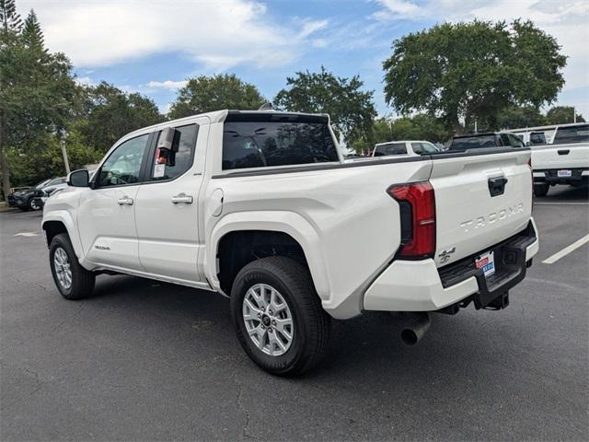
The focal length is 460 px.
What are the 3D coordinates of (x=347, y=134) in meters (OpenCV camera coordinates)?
(4.13, -6.71, 35.94)

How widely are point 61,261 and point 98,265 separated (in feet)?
2.81

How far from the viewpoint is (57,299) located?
559 cm

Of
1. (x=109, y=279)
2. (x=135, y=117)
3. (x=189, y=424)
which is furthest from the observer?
(x=135, y=117)

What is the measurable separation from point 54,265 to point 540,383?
17.4ft

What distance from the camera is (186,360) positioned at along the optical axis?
3629 mm

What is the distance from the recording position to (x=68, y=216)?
5.26 m

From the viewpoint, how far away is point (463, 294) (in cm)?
269

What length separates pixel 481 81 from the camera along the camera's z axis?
1078 inches

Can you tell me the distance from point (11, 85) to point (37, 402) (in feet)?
82.7

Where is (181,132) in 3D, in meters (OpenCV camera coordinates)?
(-0.99, -0.78, 4.04)

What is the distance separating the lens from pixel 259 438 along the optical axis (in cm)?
260

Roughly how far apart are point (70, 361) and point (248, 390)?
1.61 meters

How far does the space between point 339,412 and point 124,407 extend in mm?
1385

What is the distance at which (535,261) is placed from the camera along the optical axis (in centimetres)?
609

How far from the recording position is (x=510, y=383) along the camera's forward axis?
9.95 feet

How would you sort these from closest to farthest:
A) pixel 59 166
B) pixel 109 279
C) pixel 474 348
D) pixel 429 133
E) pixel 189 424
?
pixel 189 424 → pixel 474 348 → pixel 109 279 → pixel 59 166 → pixel 429 133

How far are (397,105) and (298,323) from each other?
3087cm

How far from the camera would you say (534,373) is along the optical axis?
314cm

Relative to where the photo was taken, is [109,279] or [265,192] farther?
[109,279]

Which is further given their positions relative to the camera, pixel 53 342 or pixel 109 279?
pixel 109 279

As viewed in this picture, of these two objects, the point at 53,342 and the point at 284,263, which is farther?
the point at 53,342

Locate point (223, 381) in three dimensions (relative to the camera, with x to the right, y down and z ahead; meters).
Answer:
(-0.50, 1.14, 3.26)
